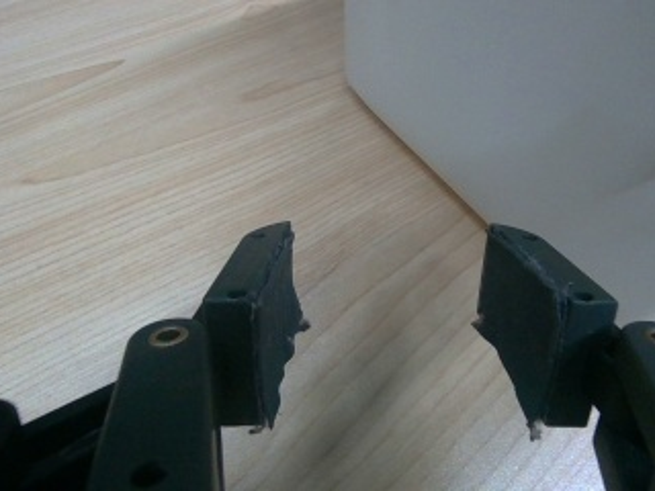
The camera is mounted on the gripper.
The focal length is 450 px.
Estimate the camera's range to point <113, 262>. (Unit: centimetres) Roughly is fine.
15
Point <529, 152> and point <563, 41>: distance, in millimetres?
32
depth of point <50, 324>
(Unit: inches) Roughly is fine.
6
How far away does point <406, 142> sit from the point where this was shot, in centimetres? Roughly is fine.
18
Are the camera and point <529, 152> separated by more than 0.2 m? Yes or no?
no
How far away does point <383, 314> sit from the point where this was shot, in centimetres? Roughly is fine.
14
